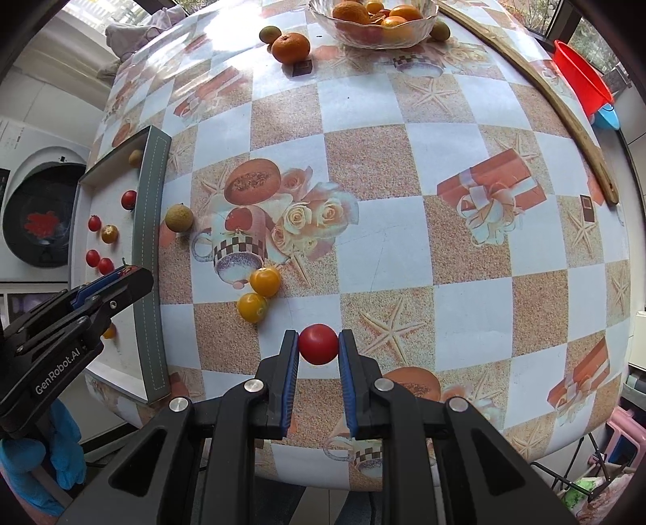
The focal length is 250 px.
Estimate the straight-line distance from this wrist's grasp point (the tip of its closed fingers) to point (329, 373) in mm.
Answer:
56

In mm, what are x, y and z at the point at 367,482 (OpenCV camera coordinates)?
(43, 175, 153)

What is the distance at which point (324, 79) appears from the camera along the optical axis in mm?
176

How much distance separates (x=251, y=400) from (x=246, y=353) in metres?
0.130

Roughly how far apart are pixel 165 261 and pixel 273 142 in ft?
0.500

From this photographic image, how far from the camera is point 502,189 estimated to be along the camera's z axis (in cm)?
14.2

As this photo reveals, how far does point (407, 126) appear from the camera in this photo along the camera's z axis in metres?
0.160

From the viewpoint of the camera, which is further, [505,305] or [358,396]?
[505,305]

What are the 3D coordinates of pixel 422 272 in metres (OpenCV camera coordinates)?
(0.072, -0.002, 0.158)

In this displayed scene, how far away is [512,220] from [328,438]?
0.220 m

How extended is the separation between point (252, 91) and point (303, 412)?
299 mm

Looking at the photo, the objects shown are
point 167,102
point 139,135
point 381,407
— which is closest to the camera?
point 381,407

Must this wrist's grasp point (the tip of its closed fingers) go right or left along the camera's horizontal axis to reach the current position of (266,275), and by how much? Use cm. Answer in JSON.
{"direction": "left", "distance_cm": 3.5}

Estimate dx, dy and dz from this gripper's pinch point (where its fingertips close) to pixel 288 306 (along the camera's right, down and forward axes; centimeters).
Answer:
(-2.2, -1.4, 5.1)

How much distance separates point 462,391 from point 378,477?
9.9 cm

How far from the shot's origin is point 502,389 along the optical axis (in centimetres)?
13.8

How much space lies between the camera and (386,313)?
16.4 centimetres

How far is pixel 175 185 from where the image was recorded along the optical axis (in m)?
0.212

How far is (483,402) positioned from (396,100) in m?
0.251

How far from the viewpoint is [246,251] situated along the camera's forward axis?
0.189 metres

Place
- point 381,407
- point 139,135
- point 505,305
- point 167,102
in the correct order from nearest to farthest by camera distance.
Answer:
point 381,407
point 505,305
point 139,135
point 167,102

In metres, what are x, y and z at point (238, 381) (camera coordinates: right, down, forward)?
(-0.067, 0.089, 0.190)

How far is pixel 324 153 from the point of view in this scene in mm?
176

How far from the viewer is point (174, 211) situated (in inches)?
7.18

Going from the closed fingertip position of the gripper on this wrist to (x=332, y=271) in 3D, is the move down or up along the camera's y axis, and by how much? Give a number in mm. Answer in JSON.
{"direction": "up", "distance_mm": 40}

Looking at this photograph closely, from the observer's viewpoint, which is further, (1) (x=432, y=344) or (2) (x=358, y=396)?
(1) (x=432, y=344)

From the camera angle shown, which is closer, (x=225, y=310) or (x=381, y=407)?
(x=381, y=407)
